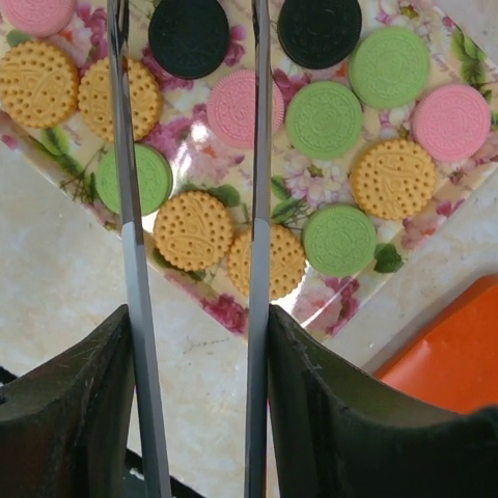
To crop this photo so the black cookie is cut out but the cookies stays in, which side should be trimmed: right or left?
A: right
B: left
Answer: B
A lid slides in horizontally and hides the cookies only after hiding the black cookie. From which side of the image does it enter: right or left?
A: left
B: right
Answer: A
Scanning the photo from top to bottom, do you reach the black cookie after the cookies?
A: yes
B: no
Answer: B
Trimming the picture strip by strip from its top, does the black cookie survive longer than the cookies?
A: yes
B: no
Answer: B
